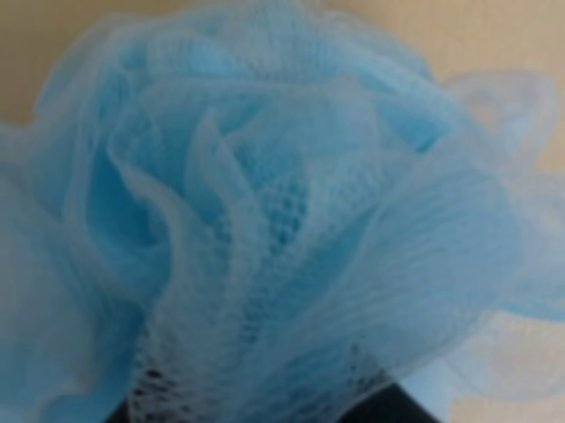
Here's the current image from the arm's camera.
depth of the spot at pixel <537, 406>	22 cm
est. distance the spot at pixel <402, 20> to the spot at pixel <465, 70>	3 cm
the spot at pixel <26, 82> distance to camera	17 cm
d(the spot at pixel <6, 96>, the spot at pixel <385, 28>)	13 cm
